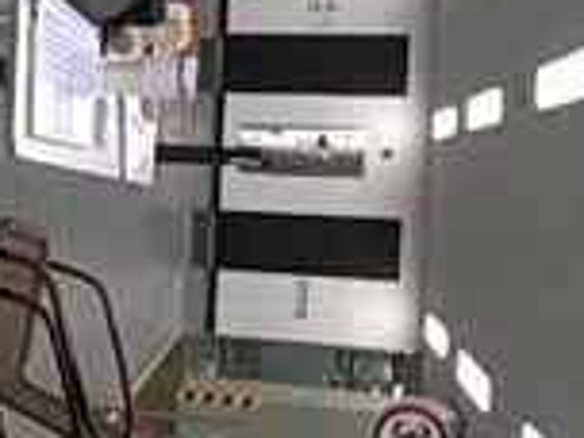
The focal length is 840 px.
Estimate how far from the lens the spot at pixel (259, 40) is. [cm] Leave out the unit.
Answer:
873
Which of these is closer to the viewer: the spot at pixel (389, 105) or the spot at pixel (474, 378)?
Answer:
spot at pixel (474, 378)
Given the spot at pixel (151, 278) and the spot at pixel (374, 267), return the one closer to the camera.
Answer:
spot at pixel (151, 278)
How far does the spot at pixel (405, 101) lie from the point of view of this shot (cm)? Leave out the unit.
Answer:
895
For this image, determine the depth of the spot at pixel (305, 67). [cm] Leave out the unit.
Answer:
883
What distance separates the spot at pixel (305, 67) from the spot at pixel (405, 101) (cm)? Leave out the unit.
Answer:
107
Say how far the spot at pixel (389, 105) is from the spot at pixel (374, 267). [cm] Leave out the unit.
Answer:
174
